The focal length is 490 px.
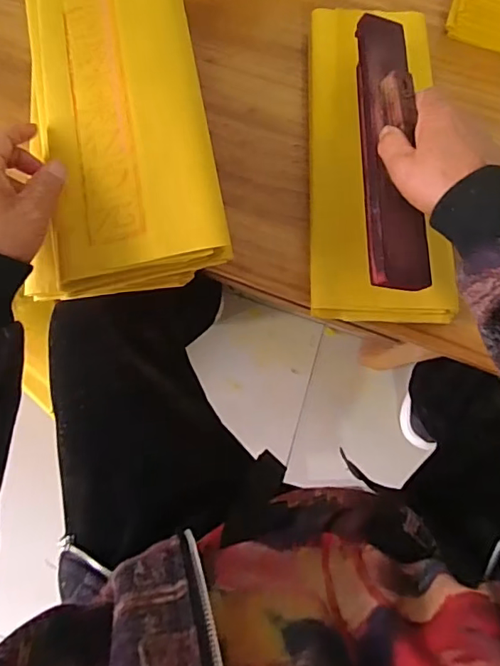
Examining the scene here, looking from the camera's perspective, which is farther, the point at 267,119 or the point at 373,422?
the point at 373,422

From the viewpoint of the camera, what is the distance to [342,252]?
1.432 ft

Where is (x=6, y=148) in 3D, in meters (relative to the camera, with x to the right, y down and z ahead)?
(-0.166, -0.129, 0.313)

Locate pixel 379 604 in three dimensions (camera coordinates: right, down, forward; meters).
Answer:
(0.069, 0.134, 0.307)

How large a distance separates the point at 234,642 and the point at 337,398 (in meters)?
0.649

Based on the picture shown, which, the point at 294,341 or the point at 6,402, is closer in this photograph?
the point at 6,402

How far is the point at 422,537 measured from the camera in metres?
0.405

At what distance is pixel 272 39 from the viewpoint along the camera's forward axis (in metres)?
0.486

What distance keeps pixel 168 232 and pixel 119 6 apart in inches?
7.96

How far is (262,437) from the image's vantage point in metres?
0.891

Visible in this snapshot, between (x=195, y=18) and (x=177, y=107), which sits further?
(x=195, y=18)

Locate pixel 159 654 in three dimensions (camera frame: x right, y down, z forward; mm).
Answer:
(-37, 125, 245)

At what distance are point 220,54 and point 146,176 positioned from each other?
0.777 feet

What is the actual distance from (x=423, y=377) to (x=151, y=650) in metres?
0.657

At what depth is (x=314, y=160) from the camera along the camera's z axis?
45.1 centimetres

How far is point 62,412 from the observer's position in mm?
490

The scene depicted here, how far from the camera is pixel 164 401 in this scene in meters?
0.493

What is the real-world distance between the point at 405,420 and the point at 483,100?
54.9cm

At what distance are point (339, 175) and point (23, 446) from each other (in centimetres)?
37.3

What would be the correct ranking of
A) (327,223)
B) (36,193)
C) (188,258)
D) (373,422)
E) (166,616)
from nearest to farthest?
(166,616)
(36,193)
(188,258)
(327,223)
(373,422)

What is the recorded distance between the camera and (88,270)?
344 millimetres

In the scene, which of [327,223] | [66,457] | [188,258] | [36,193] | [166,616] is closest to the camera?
[166,616]

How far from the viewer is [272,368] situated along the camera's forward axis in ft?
2.953
